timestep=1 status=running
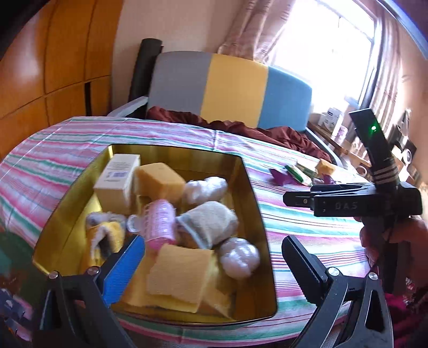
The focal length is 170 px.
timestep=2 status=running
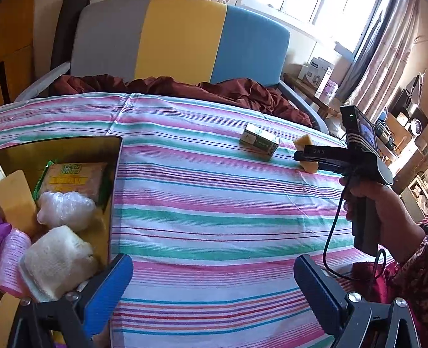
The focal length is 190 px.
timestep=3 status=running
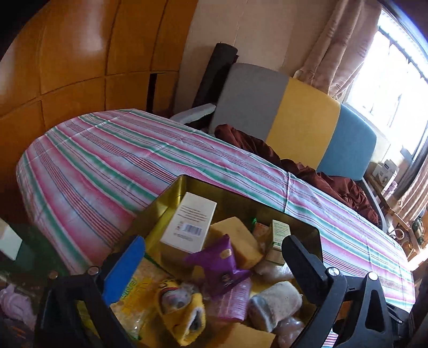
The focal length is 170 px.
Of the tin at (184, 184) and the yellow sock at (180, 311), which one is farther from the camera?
The tin.
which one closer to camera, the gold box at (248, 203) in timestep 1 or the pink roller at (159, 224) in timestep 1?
The pink roller.
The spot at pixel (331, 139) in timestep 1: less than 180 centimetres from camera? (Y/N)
Y.
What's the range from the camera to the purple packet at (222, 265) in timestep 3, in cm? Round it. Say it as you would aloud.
Sixteen centimetres.
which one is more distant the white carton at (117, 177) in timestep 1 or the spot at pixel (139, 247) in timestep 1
The white carton at (117, 177) in timestep 1.
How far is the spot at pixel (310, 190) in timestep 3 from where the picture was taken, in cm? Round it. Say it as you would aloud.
Forty-four centimetres.
